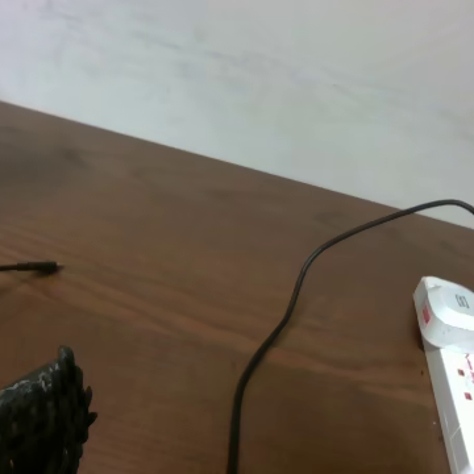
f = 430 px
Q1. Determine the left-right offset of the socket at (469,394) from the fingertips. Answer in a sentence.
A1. I need to move sideways to line up with the socket at (469,394), and the move is 0.126 m right.

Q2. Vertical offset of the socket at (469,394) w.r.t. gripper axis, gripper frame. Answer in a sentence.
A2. Viewed through the wrist-mounted camera, the socket at (469,394) is displaced vertically from the gripper's boresight by 0.152 m down.

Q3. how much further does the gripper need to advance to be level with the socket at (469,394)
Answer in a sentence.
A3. The fingertips would draw level with the socket at (469,394) after a forward move of 0.152 m.

